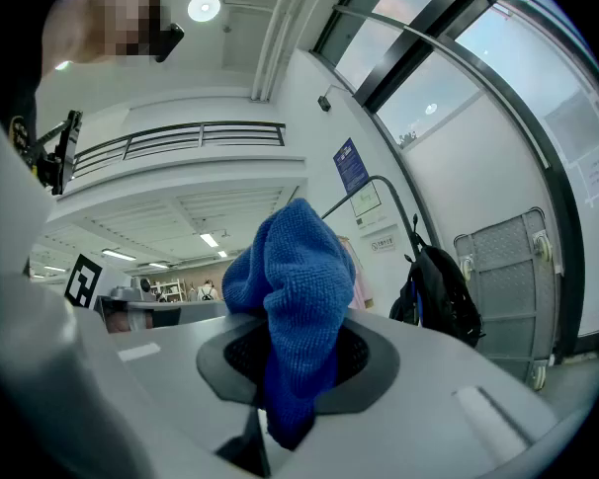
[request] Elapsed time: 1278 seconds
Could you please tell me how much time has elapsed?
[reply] 1278 seconds
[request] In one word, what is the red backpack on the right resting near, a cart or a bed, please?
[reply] Black
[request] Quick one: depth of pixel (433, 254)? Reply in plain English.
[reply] The range from the camera to pixel (433, 254) is 0.44 m.
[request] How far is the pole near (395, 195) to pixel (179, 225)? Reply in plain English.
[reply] The Euclidean distance from the pole near (395, 195) to pixel (179, 225) measures 3.70 m.
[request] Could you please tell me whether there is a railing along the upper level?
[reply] Yes, there is a railing along the upper level.
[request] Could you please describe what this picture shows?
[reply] A wide-angle view of a bright indoor space with a high ceiling and an upper railing, where a cloth is held in front of the camera, with a backpack and a cart near tall windows on the right.
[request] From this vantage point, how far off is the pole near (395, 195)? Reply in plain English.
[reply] Looking through the camera, the pole near (395, 195) is about 0.54 m away.
